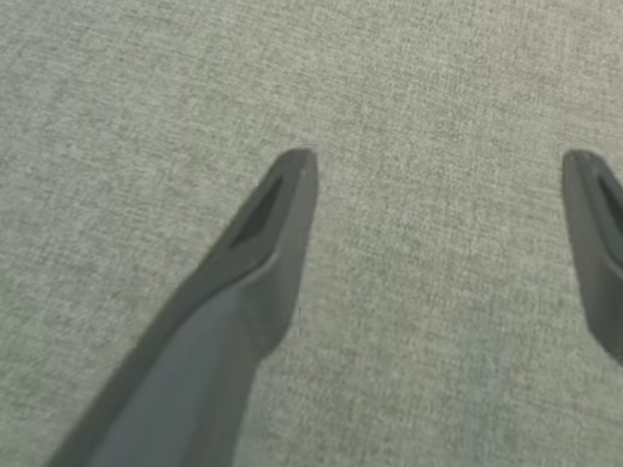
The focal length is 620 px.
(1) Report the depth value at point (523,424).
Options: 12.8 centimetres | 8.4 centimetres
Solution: 12.8 centimetres
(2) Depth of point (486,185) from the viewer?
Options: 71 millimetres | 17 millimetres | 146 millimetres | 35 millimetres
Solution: 146 millimetres
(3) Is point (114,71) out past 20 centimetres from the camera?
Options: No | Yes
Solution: No
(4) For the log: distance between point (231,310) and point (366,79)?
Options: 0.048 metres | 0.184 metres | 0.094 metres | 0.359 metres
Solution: 0.094 metres
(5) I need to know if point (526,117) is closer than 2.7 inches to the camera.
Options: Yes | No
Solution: No
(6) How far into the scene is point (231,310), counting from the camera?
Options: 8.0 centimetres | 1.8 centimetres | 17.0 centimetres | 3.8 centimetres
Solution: 8.0 centimetres
